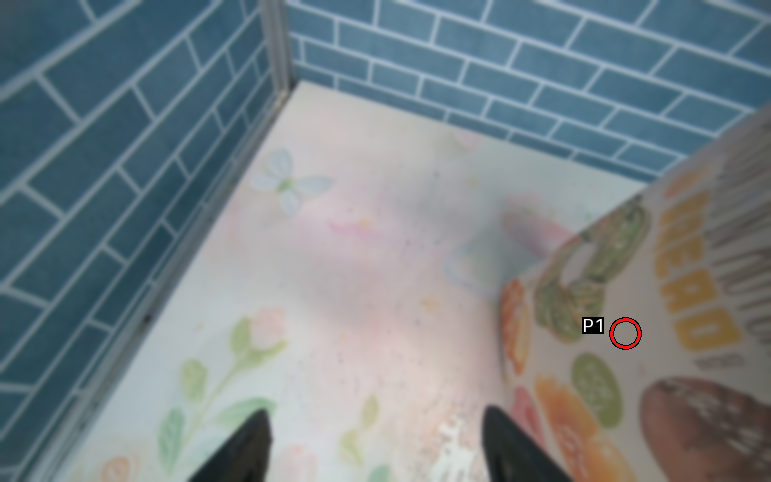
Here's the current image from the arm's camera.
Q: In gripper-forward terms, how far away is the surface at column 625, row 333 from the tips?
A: Approx. 55 mm
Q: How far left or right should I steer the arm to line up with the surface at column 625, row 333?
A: Right: 141 mm
